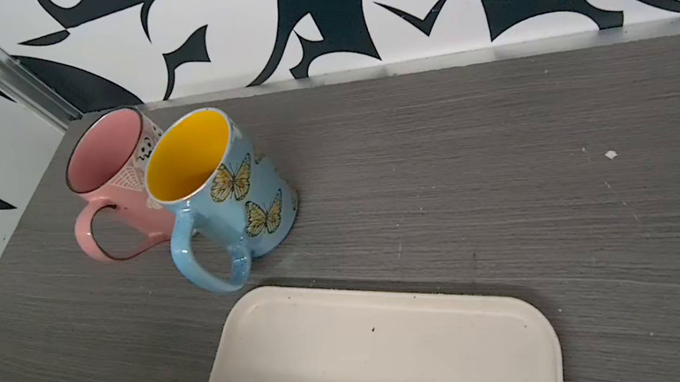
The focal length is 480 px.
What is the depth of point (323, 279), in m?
0.42
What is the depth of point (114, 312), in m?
0.49
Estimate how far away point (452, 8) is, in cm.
47.5
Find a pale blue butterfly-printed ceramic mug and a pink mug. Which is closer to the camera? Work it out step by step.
Pale blue butterfly-printed ceramic mug: at (216, 183), depth ≈ 37.0 cm
Pink mug: at (120, 132), depth ≈ 46.0 cm
Compare the depths: 37.0 < 46.0
Closer: pale blue butterfly-printed ceramic mug
